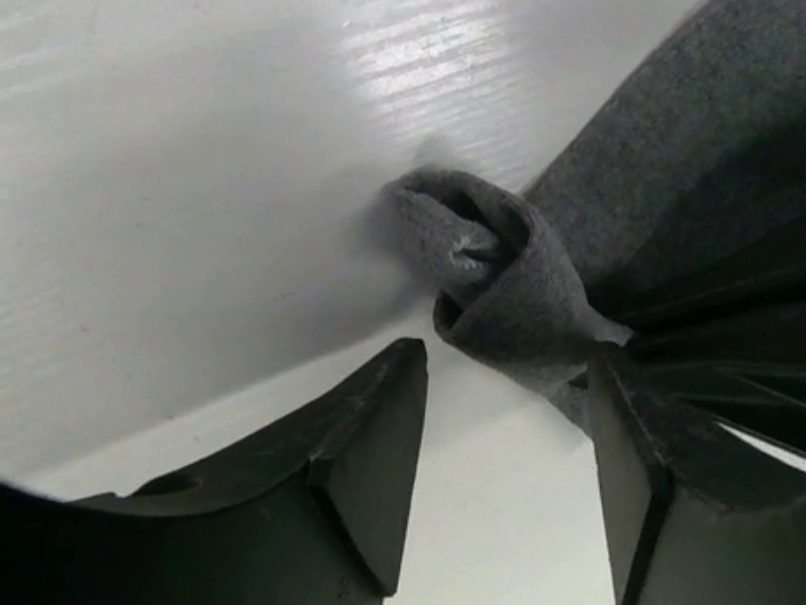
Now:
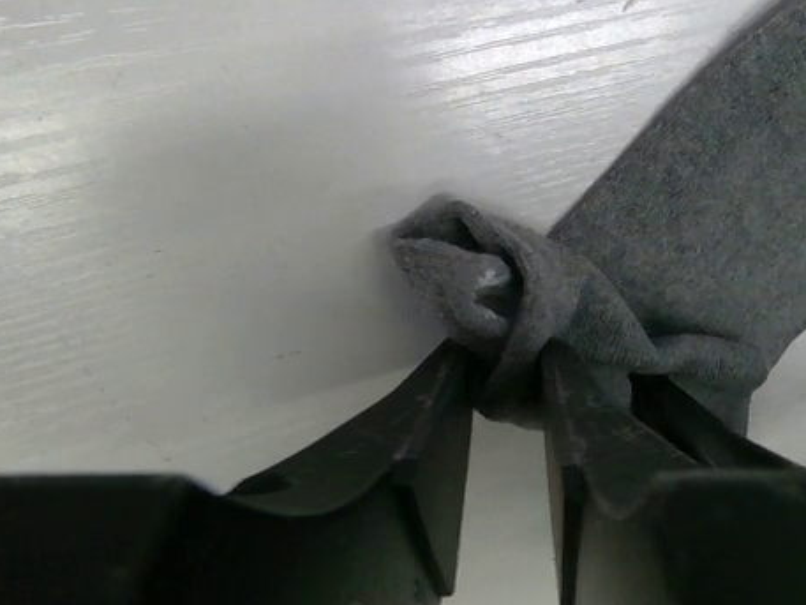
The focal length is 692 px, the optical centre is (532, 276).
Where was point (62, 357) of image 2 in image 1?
[58, 315]
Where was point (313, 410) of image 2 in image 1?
[308, 354]
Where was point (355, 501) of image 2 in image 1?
on the gripper
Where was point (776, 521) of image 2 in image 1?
on the gripper
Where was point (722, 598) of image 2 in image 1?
on the gripper
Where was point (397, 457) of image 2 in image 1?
on the gripper
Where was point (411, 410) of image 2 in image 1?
on the gripper
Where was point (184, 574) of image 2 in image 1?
on the gripper
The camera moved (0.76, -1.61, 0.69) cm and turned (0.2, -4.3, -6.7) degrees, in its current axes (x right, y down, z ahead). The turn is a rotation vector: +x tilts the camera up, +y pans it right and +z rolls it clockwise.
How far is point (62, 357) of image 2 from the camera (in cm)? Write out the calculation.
Same point in image 1: (58, 315)
Lens distortion: small
Corrected for the turn = (58, 315) rotated by (-0.2, 4.3, 6.7) degrees = (129, 265)
Parallax in y = 265 - 357 = -92 px
Pixels from centre = 265 - 276 = -11 px
Depth = (focal length × move down - pixels from centre × move ahead) / parallax = (692 × (-1.61) - (-11) × 0.69) / (-92) = (-1114.12 - (-7.59)) / (-92) = -1106.53 / (-92) = 12.0 cm
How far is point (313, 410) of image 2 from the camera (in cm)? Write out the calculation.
Same point in image 1: (308, 354)
Lens distortion: small
Corrected for the turn = (308, 354) rotated by (-0.2, 4.3, 6.7) degrees = (356, 332)
Parallax in y = 332 - 410 = -78 px
Pixels from centre = 332 - 276 = 56 px
Depth = (focal length × move down - pixels from centre × move ahead) / parallax = (692 × (-1.61) - 56 × 0.69) / (-78) = (-1114.12 - 38.64) / (-78) = -1152.76 / (-78) = 14.8 cm
